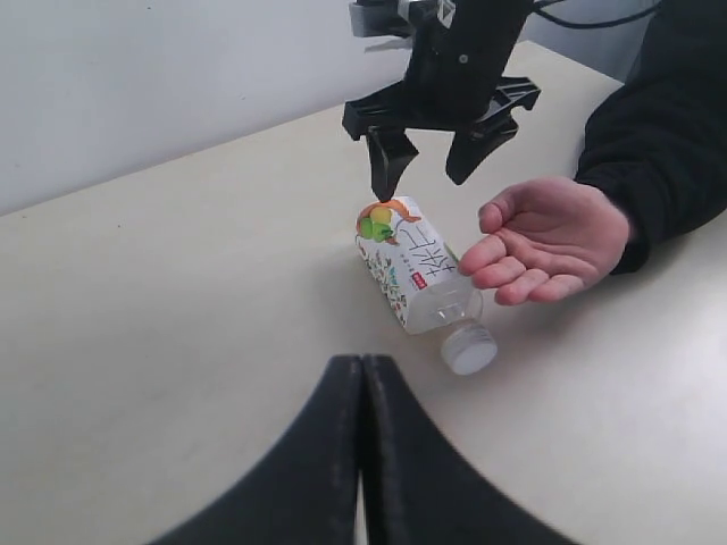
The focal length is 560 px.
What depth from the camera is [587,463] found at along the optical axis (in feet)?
1.319

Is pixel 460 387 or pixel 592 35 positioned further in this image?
pixel 592 35

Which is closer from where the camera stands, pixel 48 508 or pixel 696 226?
pixel 48 508

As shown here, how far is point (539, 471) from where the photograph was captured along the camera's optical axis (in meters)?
0.396

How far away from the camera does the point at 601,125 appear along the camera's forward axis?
1.834 feet

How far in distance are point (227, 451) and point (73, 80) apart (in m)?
0.371

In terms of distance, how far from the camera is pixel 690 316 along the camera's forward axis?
0.511 m

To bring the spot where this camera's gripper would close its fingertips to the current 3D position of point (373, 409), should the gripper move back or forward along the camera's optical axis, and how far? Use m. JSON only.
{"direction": "back", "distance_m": 0.026}

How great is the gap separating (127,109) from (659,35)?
54.7cm

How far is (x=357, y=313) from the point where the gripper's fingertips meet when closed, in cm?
37.2

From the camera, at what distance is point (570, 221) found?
410 millimetres

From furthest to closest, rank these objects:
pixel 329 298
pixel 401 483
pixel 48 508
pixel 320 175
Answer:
pixel 320 175 > pixel 329 298 > pixel 48 508 > pixel 401 483

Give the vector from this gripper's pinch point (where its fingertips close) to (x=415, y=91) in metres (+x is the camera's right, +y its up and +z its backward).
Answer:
(0.032, 0.132, -0.242)

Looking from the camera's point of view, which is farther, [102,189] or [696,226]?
[102,189]

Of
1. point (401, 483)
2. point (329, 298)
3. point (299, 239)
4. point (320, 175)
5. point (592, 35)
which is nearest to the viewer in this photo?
point (401, 483)

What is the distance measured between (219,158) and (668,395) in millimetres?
508

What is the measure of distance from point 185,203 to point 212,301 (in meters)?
0.145

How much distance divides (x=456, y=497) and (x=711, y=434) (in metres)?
0.451

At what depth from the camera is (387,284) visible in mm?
476

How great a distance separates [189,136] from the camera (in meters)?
0.650

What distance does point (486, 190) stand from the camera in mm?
636

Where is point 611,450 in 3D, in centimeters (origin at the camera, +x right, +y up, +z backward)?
(18.1, -14.8, -41.0)

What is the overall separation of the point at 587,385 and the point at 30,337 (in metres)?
0.447

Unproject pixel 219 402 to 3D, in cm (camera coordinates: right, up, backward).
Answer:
(-10.6, -11.6, -41.9)

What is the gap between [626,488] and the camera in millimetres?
390

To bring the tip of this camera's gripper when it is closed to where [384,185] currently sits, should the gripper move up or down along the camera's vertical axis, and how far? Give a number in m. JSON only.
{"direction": "up", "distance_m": 0.075}

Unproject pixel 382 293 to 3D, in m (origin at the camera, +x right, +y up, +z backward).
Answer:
(0.018, -0.042, -0.510)
